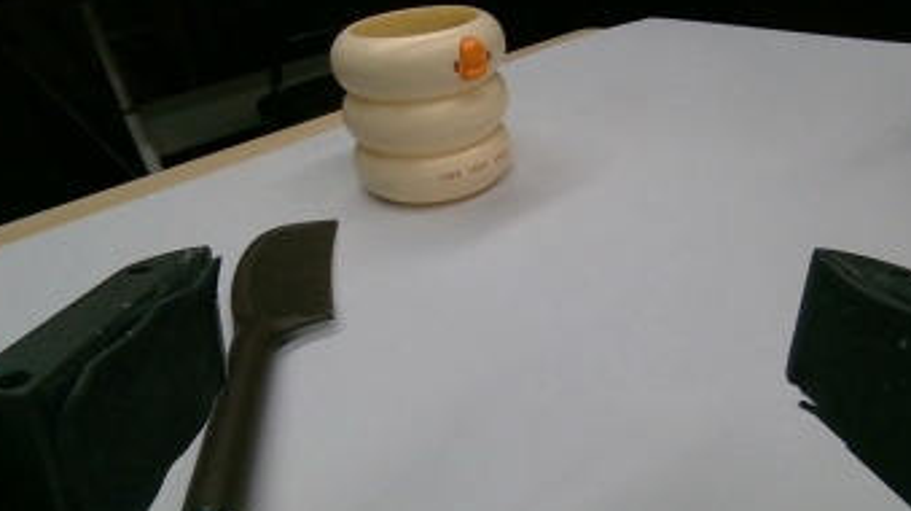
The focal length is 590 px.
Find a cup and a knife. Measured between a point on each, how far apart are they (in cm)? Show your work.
Cup: at (415, 57), depth ≈ 30.7 cm
Knife: at (280, 281), depth ≈ 29.5 cm
Offset in the image plane ≈ 13.5 cm
Depth offset = 30.7 - 29.5 = 1.2 cm
Total distance = sqrt(offset in the image plane^2 + depth offset^2) = sqrt(13.5^2 + 1.2^2) = 13.6 cm
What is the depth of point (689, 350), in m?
0.235
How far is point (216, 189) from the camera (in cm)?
41.5
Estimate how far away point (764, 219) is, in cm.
31.0
